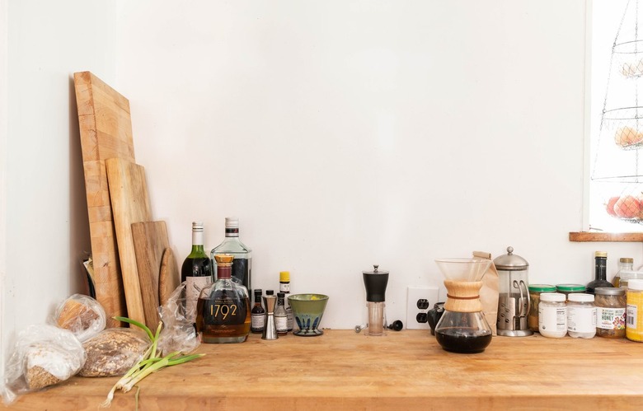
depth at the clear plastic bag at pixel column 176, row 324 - 6.1 feet
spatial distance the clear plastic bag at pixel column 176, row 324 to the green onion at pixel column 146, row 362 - 0.7 feet
